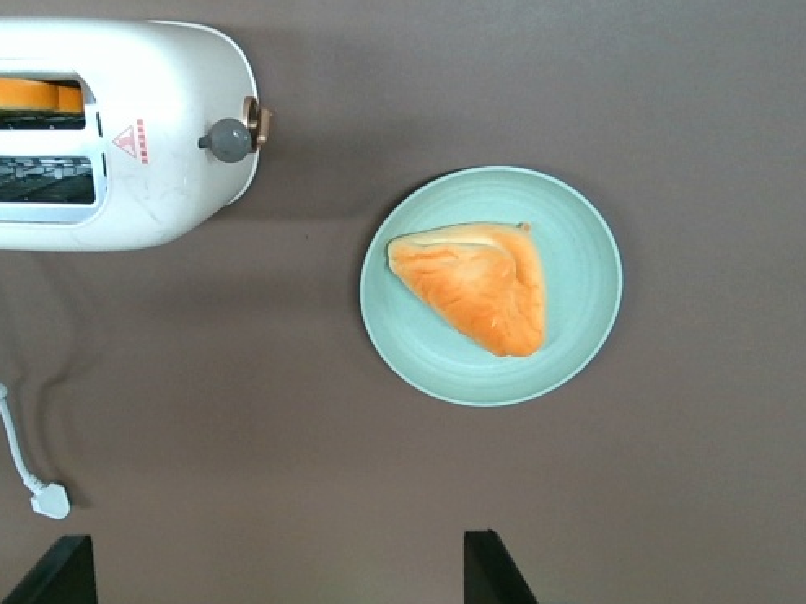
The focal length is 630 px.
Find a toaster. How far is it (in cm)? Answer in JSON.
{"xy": [131, 171], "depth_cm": 34.5}
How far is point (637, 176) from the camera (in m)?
0.46
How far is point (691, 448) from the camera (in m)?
0.54
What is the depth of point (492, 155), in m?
0.47
